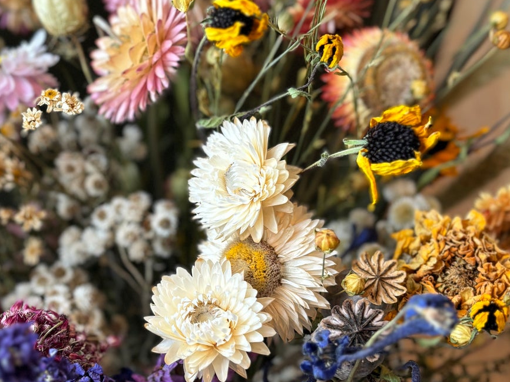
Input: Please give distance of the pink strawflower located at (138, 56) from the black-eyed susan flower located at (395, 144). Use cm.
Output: approx. 8.9 cm
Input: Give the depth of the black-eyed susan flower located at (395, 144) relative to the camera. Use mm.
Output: approx. 275 mm
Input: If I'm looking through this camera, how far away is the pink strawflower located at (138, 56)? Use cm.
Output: approx. 31.0 cm
